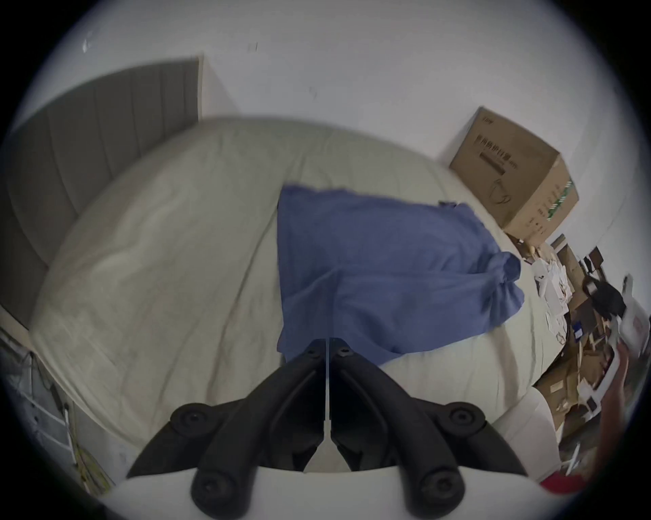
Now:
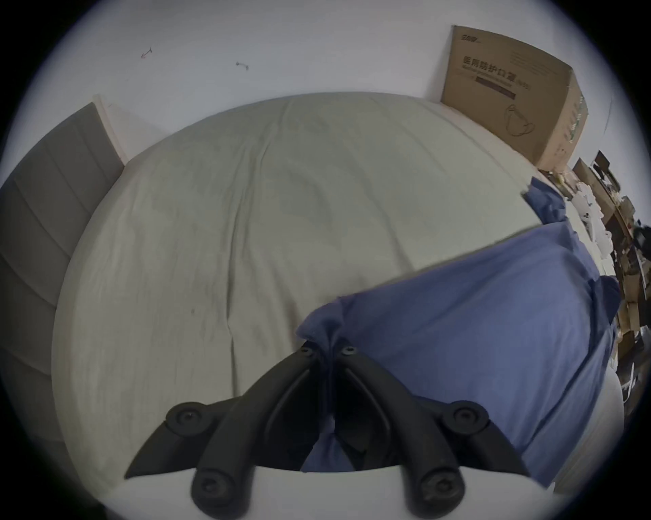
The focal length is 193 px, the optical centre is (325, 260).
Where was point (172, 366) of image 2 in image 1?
[244, 208]
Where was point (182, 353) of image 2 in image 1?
[252, 205]
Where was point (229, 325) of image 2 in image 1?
[279, 203]
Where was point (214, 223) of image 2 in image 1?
[280, 172]
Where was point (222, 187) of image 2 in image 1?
[287, 161]
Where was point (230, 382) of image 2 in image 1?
[272, 218]
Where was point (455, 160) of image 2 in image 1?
[415, 194]
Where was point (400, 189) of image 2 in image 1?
[369, 192]
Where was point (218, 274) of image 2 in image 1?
[279, 189]
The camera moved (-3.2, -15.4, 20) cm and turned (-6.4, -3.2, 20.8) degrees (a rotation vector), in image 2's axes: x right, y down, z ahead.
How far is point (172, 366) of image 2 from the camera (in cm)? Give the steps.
In image 1: (244, 208)
Lens distortion: too large to triangulate
Depth ≈ 10.5 cm
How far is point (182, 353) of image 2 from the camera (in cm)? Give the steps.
In image 1: (252, 205)
Lens distortion: too large to triangulate
Depth ≈ 11.1 cm
